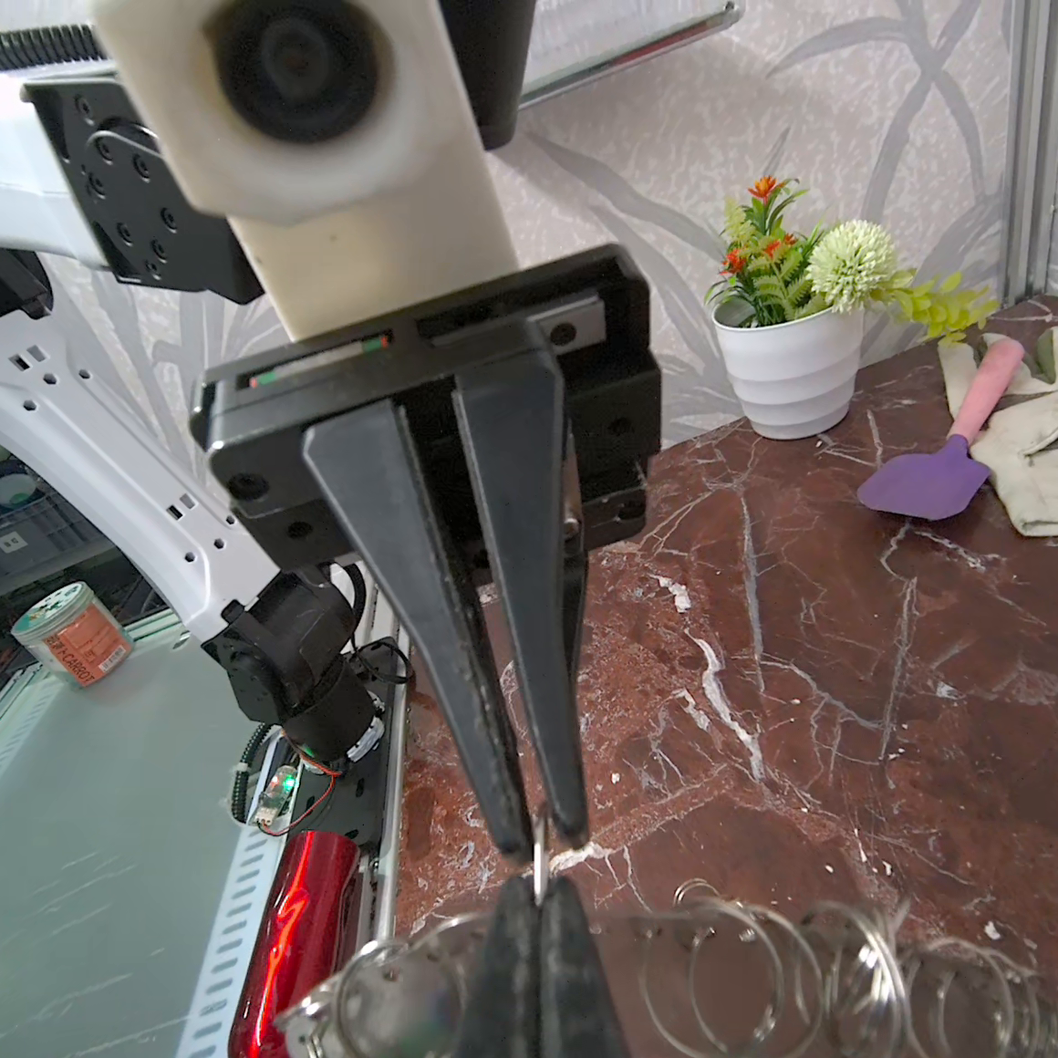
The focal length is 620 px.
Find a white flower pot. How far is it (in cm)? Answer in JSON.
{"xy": [793, 367], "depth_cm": 53.9}
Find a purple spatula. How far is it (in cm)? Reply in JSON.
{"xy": [927, 484], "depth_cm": 46.2}
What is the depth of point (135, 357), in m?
0.637
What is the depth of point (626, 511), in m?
0.167
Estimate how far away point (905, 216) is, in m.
0.653
